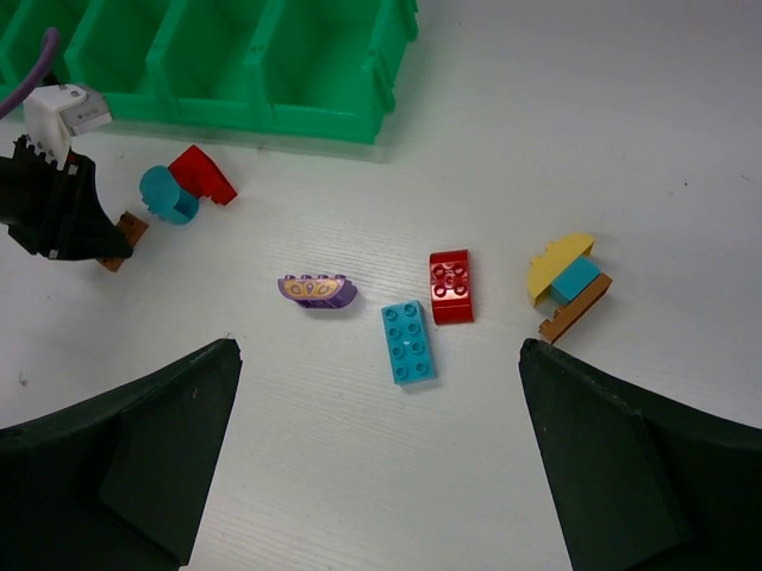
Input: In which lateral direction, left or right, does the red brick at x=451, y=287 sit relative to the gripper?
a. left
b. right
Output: b. right
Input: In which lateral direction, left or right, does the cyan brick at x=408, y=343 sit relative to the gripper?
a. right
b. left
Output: a. right
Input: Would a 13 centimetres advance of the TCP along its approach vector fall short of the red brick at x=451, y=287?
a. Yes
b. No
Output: a. Yes
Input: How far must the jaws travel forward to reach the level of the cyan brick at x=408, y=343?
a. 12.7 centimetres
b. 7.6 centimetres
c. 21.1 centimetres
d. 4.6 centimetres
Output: a. 12.7 centimetres
